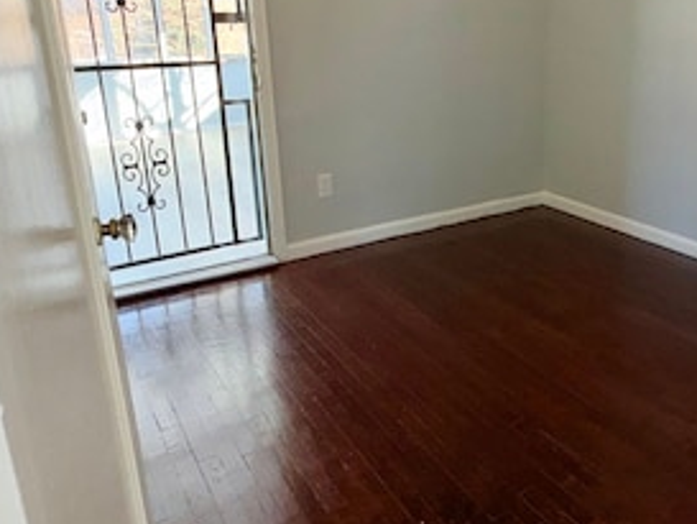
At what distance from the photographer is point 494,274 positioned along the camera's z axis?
10.6 ft

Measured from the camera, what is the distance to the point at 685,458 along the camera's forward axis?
183cm

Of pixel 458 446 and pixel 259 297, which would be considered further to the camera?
pixel 259 297

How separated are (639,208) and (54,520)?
135 inches

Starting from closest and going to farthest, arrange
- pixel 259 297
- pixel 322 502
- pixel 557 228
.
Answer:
pixel 322 502 < pixel 259 297 < pixel 557 228

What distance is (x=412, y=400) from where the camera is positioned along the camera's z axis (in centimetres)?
227

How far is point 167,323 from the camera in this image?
3.05 metres

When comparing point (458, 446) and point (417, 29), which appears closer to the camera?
point (458, 446)

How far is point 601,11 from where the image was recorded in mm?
3426

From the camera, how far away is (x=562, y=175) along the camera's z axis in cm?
403

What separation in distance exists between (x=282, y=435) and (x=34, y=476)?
1561 mm

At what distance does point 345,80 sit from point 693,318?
2.09m

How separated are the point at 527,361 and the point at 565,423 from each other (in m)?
0.39

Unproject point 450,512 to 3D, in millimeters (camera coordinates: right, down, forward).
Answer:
(295, 659, 1772)

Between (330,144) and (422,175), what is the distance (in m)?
0.63

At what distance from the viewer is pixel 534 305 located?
2863 millimetres

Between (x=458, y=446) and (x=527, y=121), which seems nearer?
(x=458, y=446)

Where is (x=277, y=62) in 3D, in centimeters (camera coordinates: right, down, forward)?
(-31, -99, 325)

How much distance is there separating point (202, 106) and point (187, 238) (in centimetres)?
93

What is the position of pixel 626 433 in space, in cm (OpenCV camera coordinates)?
(90, 54, 197)

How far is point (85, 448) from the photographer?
3.27 ft

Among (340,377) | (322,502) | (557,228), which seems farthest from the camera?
(557,228)

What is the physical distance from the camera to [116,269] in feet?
11.5
